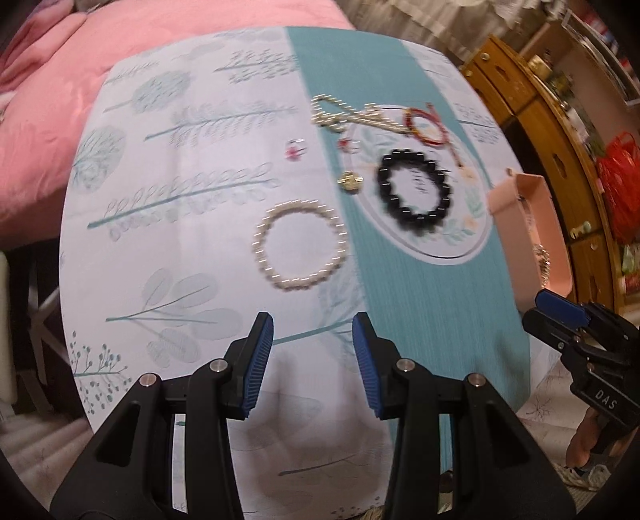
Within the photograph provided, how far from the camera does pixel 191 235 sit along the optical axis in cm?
18.1

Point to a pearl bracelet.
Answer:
(300, 244)

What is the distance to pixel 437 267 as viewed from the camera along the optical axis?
21.5 cm

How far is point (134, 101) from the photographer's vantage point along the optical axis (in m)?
0.20

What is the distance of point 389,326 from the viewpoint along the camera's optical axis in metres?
0.19

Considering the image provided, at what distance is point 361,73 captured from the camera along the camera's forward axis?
27.2 centimetres

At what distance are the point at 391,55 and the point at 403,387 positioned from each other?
459 mm

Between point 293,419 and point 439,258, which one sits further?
point 439,258

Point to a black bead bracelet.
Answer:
[414, 184]

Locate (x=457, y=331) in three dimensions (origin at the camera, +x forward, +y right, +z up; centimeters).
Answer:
(20.3, 14.0, -7.8)

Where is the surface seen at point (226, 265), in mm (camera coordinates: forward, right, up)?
(181, -67, -10)

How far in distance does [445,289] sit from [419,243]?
2.07 inches

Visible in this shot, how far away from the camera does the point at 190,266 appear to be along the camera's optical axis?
0.575 ft

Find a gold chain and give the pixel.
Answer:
(348,113)

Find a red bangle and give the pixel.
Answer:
(425,123)

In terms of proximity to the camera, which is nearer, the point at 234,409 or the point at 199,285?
the point at 234,409

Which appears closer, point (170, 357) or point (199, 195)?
point (170, 357)

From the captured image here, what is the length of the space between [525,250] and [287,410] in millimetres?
296

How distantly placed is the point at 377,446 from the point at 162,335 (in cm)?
20.5

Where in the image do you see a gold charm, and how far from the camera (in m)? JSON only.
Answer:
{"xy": [350, 181], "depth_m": 0.215}

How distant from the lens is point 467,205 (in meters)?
0.24

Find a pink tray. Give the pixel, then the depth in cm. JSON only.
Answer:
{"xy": [520, 208], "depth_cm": 20.4}

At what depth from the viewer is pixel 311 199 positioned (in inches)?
8.16
